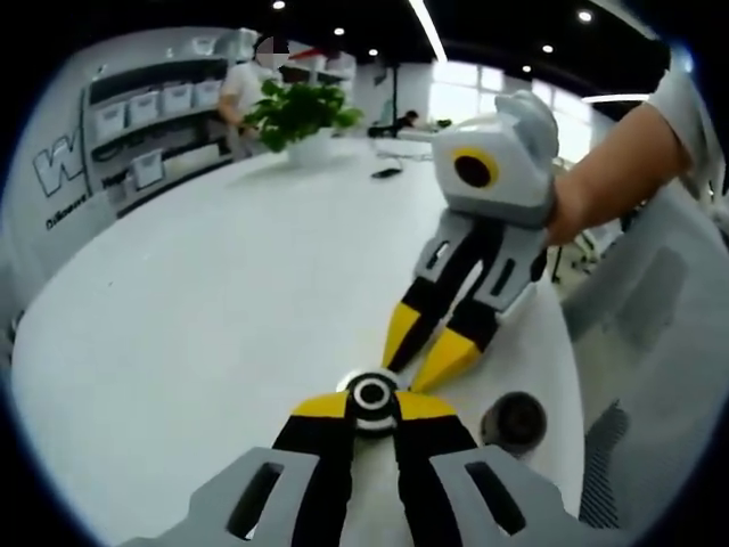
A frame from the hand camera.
* **sensor-to-pixel [318, 279] distance (cm):** 23.8
* **farthest of pixel [518, 434] and pixel [239, 173]:** pixel [239, 173]
* **depth at pixel [447, 101] (cm):** 336.9
